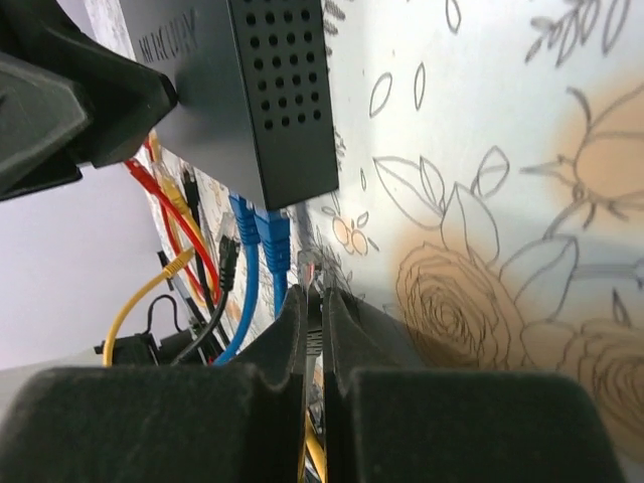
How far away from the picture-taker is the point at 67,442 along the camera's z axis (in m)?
0.030

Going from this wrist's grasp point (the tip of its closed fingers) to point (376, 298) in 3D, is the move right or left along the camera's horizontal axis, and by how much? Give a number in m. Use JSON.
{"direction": "right", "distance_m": 0.019}

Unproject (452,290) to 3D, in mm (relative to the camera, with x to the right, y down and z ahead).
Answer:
(31, 11, 94)

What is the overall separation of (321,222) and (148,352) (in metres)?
0.484

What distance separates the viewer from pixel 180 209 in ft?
0.992

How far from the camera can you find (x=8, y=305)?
27.48 inches

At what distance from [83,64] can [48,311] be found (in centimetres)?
72.4

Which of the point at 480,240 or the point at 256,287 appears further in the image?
the point at 256,287

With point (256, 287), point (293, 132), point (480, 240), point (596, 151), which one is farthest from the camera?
point (256, 287)

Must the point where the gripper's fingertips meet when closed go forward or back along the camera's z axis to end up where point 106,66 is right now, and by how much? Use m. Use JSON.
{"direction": "forward", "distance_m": 0.019}

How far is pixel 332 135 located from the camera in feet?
0.382

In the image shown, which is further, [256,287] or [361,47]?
[256,287]

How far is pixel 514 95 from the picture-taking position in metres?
0.065

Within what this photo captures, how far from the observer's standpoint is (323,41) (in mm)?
106

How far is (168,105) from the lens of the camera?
0.162 metres

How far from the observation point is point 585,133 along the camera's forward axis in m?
0.058

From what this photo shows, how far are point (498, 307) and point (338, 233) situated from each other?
0.203ft

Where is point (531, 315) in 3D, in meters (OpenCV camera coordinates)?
(0.041, 0.014, 0.076)

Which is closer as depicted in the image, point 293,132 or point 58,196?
point 293,132

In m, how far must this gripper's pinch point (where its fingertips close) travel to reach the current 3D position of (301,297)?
0.019

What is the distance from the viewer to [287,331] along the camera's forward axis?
99 millimetres

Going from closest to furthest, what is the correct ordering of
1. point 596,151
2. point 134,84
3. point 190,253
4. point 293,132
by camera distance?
point 596,151 → point 293,132 → point 134,84 → point 190,253

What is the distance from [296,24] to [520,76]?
0.203 feet

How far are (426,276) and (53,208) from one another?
77.9cm

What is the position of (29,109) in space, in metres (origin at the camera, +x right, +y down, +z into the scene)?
(-0.102, -0.048, 0.136)

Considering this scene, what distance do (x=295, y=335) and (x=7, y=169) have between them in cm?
13.3

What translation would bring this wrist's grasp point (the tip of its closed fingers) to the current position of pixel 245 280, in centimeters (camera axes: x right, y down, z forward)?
(-5.1, 0.4, 11.8)
